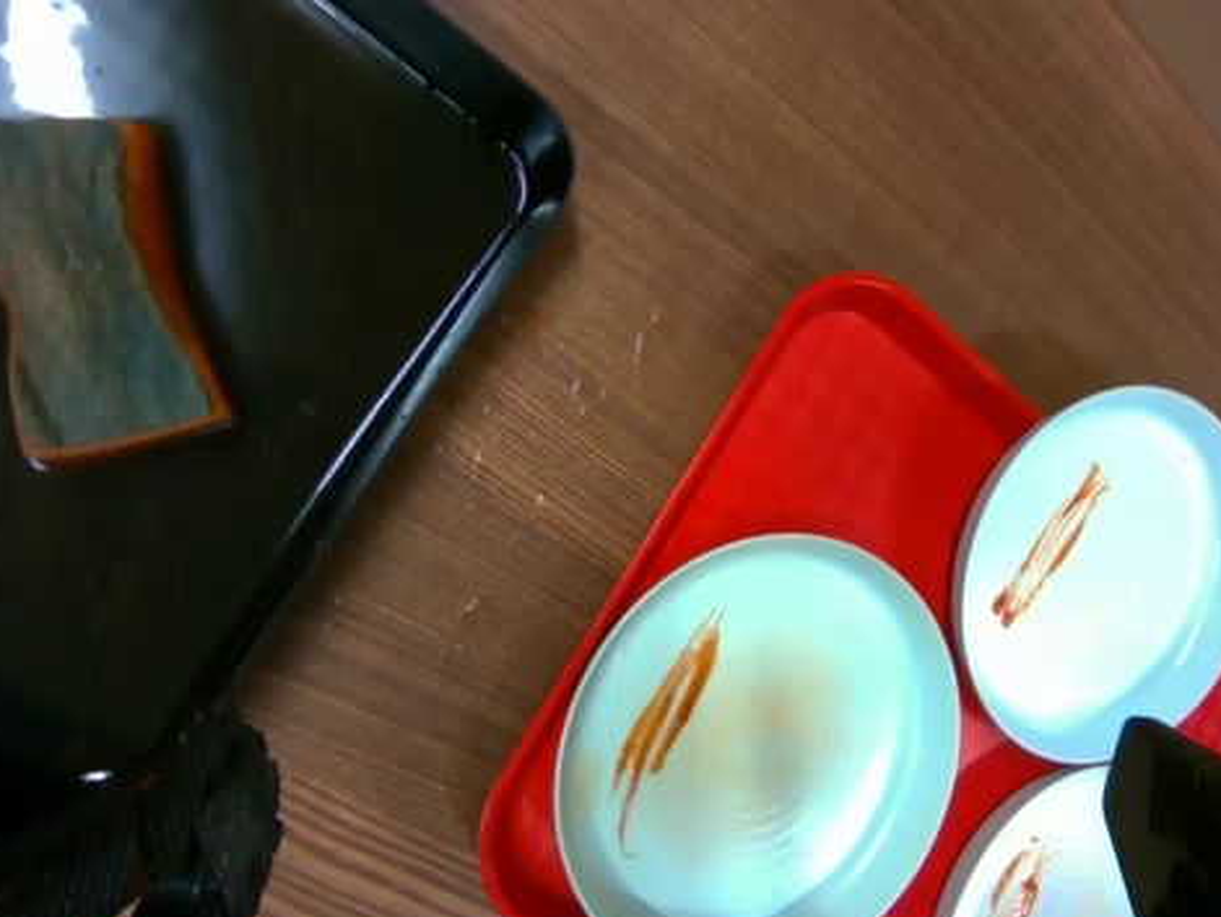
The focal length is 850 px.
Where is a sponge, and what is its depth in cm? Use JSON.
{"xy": [79, 313], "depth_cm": 23.2}
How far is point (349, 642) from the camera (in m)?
0.29
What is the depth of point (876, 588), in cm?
36.5
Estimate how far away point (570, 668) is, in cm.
31.7
